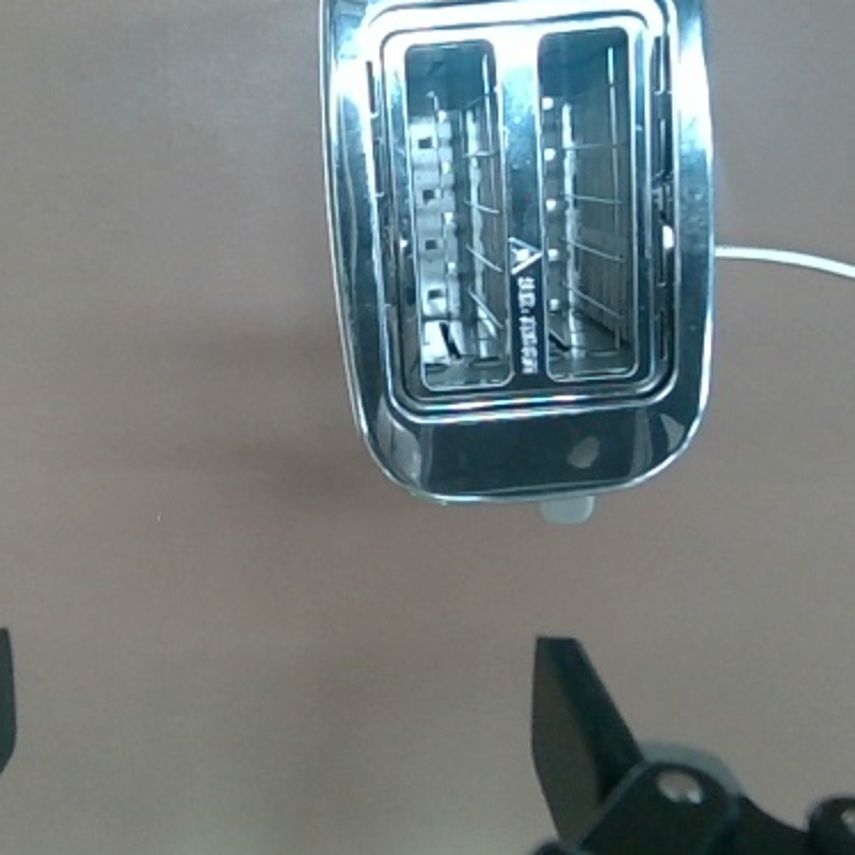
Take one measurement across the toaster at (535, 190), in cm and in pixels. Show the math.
Physical size ≈ 15.5 cm
Opposite edges: (328, 203), (712, 180)
Size in pixels = sqrt((712 - 328)^2 + (203 - 180)^2) = 385 px
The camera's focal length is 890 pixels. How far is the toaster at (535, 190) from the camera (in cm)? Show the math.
Distance = focal length * physical size / size in pixels = 890 * 15.5 / 385 = 35.8 cm
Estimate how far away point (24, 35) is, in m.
0.524
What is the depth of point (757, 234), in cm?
53.9
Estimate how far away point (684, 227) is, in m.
0.358
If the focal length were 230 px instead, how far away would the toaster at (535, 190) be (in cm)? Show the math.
Distance = focal length * physical size / size in pixels = 230 * 15.5 / 385 = 9.3 cm
